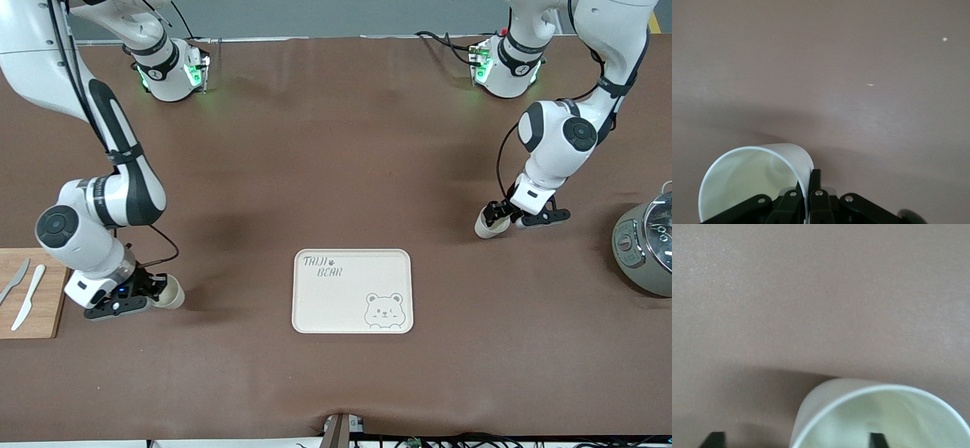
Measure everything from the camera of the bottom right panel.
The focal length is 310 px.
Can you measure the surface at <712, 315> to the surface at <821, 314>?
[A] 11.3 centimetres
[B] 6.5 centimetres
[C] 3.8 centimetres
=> B
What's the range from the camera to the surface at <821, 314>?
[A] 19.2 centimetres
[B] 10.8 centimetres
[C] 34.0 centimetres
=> A
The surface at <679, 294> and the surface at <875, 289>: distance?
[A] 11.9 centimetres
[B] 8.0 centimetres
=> A
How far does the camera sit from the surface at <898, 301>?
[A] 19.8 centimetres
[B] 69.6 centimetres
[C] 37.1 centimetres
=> A
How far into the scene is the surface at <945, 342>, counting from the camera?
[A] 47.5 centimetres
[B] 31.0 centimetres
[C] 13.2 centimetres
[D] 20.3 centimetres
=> D
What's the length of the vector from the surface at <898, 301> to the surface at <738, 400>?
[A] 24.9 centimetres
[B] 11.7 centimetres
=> B
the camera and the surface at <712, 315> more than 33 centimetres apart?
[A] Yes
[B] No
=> B
